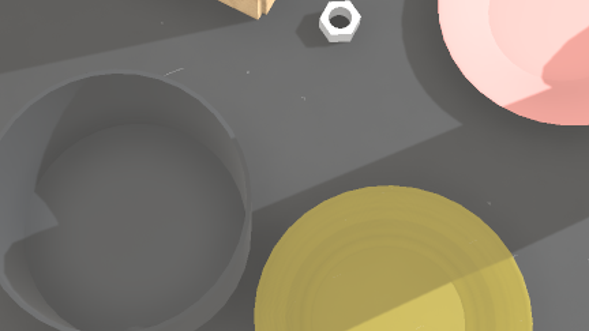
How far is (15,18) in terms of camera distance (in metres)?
0.69

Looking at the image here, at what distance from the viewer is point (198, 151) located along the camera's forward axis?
660 millimetres

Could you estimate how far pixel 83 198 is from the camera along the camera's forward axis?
64.9cm

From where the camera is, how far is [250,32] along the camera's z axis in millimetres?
690

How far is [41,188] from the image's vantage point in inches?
25.59

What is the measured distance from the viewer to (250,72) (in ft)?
2.24

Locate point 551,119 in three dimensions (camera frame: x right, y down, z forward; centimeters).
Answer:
(17.4, -3.1, 65.5)

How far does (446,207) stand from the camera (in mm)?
633

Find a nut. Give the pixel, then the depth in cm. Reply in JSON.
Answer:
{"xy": [344, 11], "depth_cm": 68.8}

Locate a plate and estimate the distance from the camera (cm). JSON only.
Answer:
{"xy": [567, 10], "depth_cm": 69.4}

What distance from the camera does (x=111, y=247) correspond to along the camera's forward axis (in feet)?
2.10
